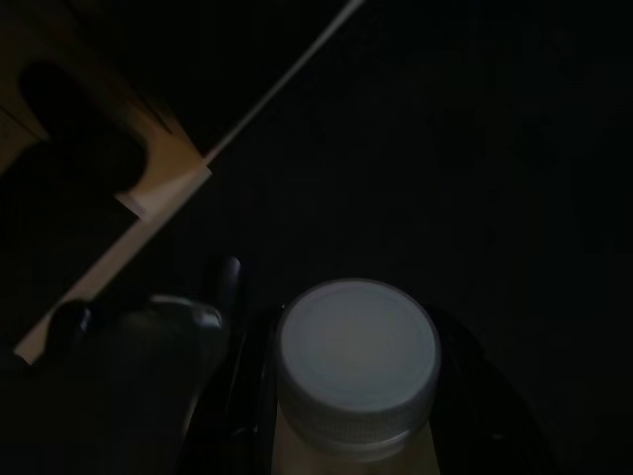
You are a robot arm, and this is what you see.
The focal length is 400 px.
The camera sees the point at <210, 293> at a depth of 0.523 m.
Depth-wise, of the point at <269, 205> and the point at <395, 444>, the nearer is the point at <395, 444>.
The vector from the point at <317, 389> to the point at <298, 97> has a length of 0.550 m.
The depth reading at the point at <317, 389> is 0.073 m.
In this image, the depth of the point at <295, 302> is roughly 0.090 m.
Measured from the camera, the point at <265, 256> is 0.546 m away.
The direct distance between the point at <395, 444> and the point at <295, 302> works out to 0.035 m.
